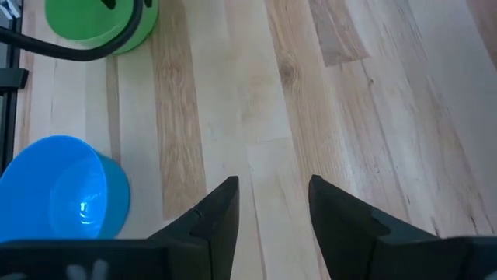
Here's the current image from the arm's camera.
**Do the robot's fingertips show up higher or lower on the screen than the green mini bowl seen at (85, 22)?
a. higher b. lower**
b

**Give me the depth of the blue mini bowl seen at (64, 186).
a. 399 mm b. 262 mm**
b

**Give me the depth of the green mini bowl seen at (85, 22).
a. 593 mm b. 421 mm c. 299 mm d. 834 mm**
c

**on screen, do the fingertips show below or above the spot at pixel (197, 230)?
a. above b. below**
a

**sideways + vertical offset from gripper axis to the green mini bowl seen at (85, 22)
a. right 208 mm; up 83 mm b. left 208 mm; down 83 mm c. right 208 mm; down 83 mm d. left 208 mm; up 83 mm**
d

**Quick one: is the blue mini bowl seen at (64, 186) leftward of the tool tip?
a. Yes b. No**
a

